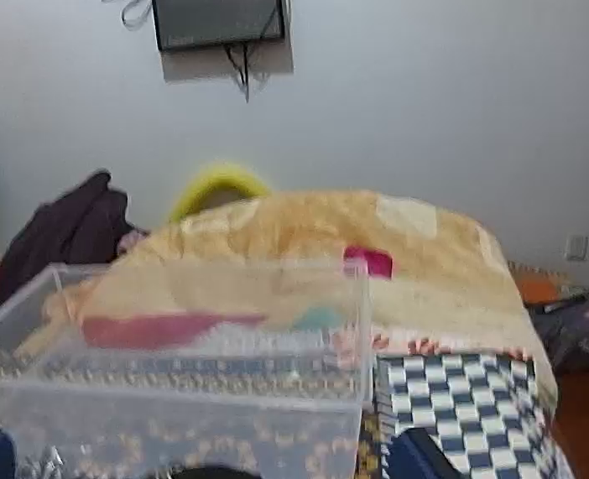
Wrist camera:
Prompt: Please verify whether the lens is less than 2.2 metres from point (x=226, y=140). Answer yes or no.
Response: Yes.

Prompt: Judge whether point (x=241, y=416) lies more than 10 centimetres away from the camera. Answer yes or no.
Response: Yes.

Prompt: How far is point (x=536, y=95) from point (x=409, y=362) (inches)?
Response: About 59.5 inches.

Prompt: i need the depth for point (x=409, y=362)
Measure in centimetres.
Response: About 37.3 centimetres.

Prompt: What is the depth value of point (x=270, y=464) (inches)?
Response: About 9.7 inches.

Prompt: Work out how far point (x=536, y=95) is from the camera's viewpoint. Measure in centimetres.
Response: About 155.9 centimetres.

